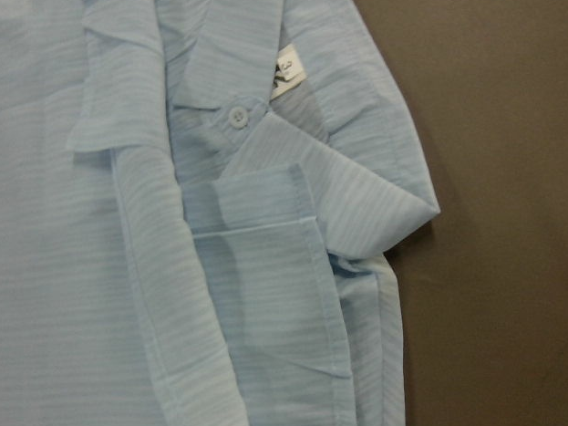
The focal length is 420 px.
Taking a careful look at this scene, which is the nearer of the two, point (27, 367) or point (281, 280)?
point (281, 280)

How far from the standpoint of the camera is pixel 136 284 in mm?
233

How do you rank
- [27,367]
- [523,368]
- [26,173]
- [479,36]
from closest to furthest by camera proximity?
[523,368] < [479,36] < [27,367] < [26,173]

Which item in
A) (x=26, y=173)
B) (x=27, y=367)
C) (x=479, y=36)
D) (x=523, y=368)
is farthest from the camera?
(x=26, y=173)

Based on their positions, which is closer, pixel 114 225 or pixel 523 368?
pixel 523 368

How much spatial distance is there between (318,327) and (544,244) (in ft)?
0.370

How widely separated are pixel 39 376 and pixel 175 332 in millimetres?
91

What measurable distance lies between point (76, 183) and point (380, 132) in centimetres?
18.5

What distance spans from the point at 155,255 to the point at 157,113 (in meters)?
0.086

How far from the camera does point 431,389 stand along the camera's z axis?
0.196 m

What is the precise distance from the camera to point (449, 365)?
0.196 metres

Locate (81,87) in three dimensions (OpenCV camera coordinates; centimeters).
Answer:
(-13.1, -8.2, 27.4)

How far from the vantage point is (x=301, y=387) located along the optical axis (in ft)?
0.680

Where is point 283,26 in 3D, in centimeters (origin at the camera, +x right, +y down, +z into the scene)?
(-0.1, -10.8, 24.5)

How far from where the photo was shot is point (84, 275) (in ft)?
0.810

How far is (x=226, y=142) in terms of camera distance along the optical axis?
24.1 cm

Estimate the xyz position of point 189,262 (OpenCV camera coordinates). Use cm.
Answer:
(-5.2, 2.7, 23.1)

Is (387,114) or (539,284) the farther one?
(387,114)

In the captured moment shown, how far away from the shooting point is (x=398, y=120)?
0.217 m

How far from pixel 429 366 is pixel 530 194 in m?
0.094

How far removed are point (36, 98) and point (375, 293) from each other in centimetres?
25.1

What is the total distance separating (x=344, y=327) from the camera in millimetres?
205

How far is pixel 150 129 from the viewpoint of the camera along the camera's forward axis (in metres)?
0.253
